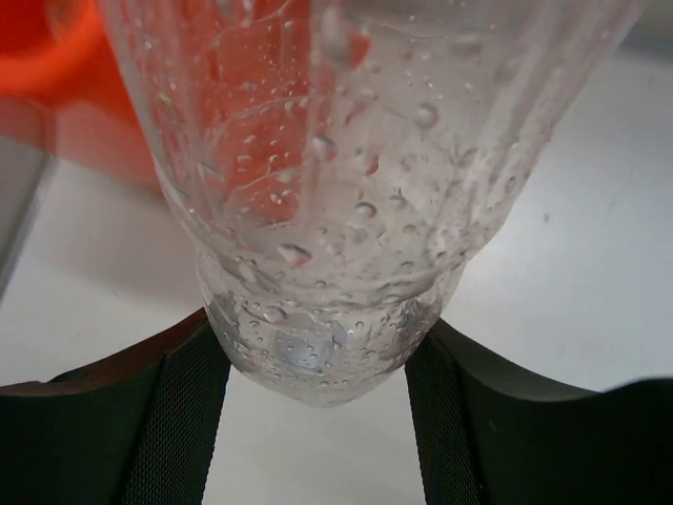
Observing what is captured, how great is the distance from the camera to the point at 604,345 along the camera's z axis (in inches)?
17.93

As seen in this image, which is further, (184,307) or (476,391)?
(184,307)

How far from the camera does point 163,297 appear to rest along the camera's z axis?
1.888ft

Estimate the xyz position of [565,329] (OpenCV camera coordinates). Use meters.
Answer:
(0.261, 0.081, 0.466)

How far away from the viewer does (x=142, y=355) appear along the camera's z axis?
0.299 ft

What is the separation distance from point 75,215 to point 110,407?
0.674m

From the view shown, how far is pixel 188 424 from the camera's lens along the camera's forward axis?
102 mm

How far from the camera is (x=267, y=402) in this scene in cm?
52.3

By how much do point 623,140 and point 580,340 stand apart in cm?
24.4

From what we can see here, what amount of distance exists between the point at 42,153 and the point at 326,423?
64.5 cm

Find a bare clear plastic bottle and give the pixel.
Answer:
(315, 189)

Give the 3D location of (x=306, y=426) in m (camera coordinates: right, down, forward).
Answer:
(-0.038, 0.208, 0.508)

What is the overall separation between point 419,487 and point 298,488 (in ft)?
0.478

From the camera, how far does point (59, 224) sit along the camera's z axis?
63.0 cm

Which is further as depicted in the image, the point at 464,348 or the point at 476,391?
the point at 464,348

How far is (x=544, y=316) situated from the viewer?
47.3 cm

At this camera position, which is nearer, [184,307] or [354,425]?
[354,425]

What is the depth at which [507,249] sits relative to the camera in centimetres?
49.4
